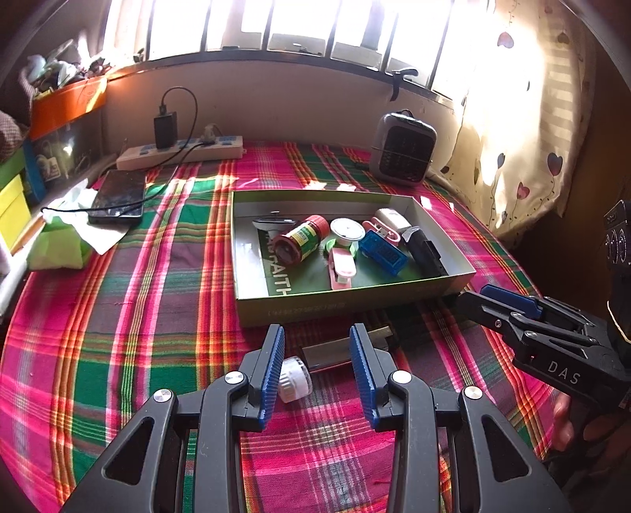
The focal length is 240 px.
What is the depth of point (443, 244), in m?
0.271
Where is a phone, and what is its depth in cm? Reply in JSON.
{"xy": [121, 188], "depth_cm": 24.9}
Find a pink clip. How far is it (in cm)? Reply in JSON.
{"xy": [373, 225], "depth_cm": 27.1}
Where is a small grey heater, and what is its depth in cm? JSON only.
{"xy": [404, 143], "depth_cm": 37.3}
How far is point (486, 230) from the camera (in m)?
0.394
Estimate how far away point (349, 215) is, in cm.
30.4
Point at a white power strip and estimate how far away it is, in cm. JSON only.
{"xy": [228, 146], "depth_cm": 37.9}
